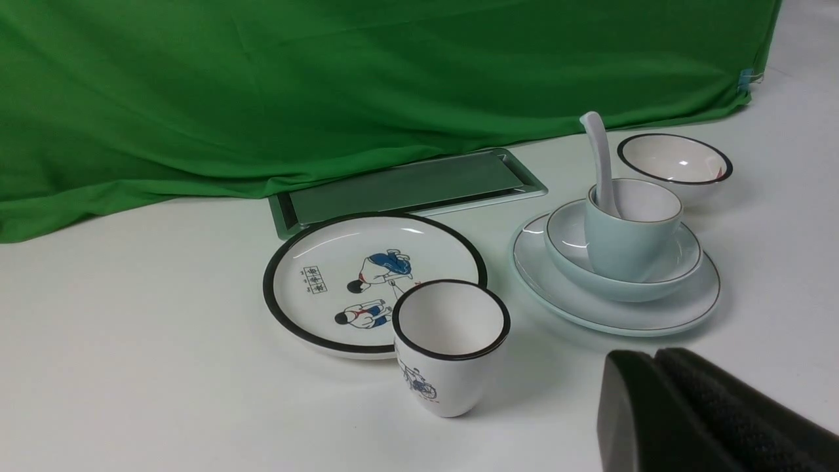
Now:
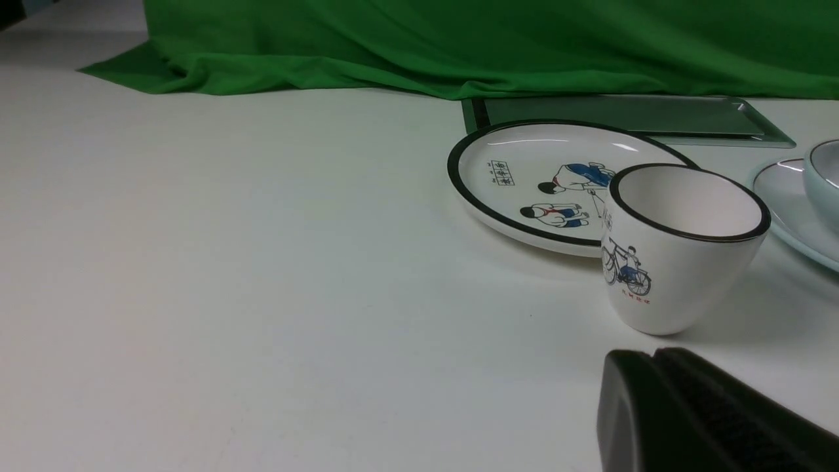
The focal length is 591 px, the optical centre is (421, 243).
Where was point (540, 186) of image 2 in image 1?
[349, 286]
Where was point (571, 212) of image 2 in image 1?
[377, 309]
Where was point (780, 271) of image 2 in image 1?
[540, 325]
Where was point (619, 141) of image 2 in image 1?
[408, 226]
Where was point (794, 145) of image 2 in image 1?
[546, 192]
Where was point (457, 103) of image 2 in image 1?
[265, 200]
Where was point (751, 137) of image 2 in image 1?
[513, 190]
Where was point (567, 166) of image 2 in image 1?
[370, 259]
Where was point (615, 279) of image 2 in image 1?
[412, 387]
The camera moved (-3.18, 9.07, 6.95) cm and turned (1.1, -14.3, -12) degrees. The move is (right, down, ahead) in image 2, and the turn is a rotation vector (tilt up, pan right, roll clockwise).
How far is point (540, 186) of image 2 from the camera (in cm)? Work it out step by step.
Same point in image 1: (349, 286)
Lens distortion: small
Without the rotation = (349, 286) rotated by (-1.1, 14.3, 12) degrees = (488, 297)
Disparity in y = 297 − 186 = 111 px
Pixels from centre = 297 − 243 = 54 px
Depth = (focal length × move down − pixels from centre × move ahead) ÷ disparity = (591 × 9.07 − 54 × 6.95) ÷ 111 = (5360.37 − 375.3) ÷ 111 = 4985.07 ÷ 111 = 44.9 cm
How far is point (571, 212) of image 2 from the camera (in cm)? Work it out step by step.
Same point in image 1: (377, 309)
Lens distortion: small
Without the rotation = (377, 309) rotated by (-1.1, 14.3, 12) degrees = (510, 326)
Disparity in y = 326 − 212 = 114 px
Pixels from centre = 326 − 243 = 83 px
Depth = (focal length × move down − pixels from centre × move ahead) ÷ disparity = (591 × 9.07 − 83 × 6.95) ÷ 114 = (5360.37 − 576.85) ÷ 114 = 4783.52 ÷ 114 = 42.0 cm
